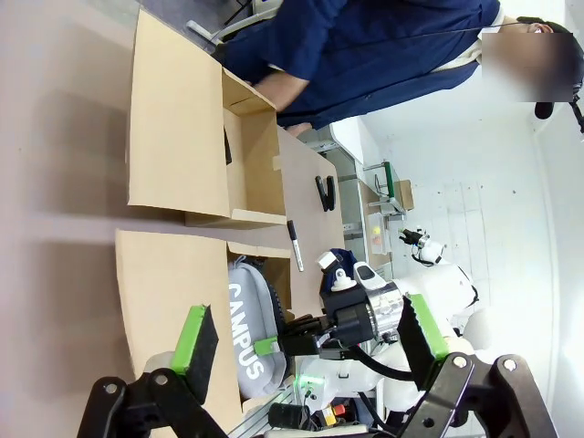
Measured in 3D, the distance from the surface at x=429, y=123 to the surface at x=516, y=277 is 1.99 metres.
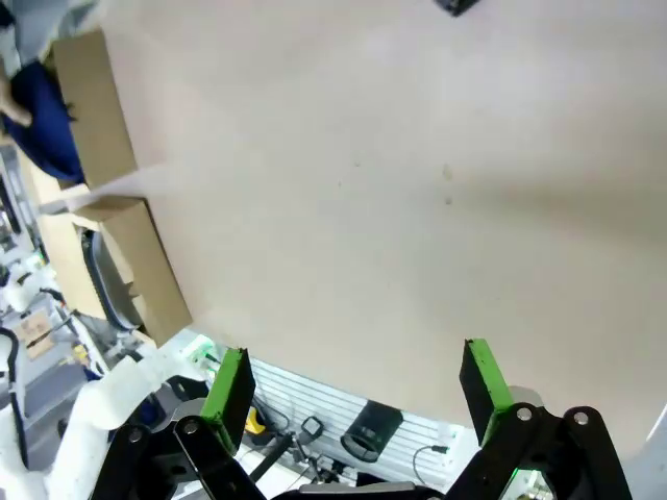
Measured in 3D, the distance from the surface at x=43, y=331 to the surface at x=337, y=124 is 2.96 metres.
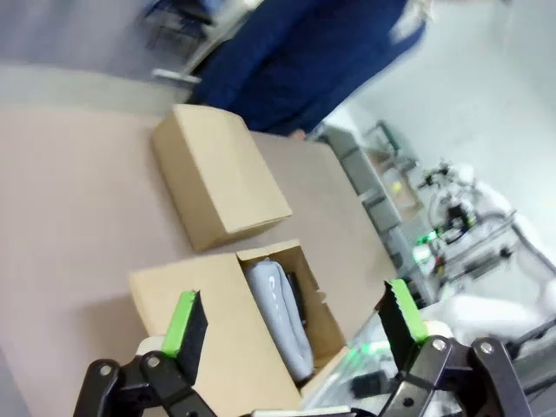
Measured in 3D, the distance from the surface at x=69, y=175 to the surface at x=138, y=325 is 0.24 metres.
